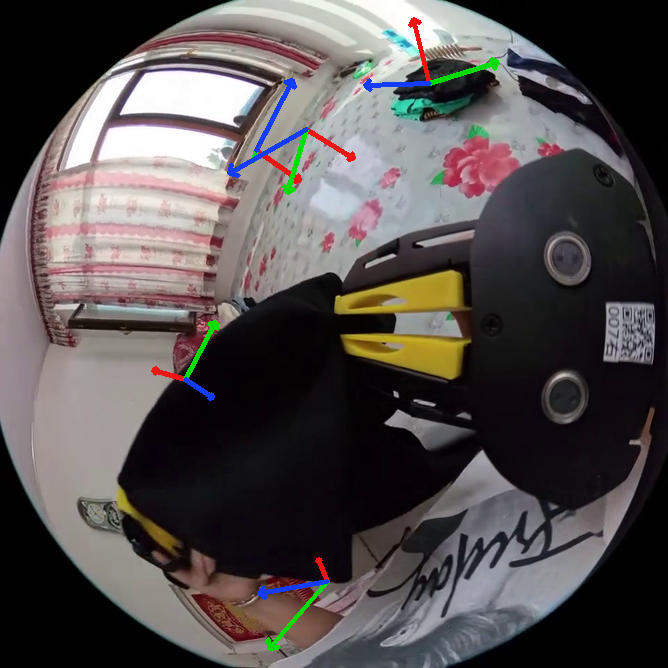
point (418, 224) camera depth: 45.3 cm
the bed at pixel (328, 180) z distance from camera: 76.4 cm
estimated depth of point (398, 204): 49.9 cm
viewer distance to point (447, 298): 6.0 cm
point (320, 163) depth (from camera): 82.5 cm
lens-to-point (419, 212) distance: 45.0 cm
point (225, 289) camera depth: 183.9 cm
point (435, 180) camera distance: 40.3 cm
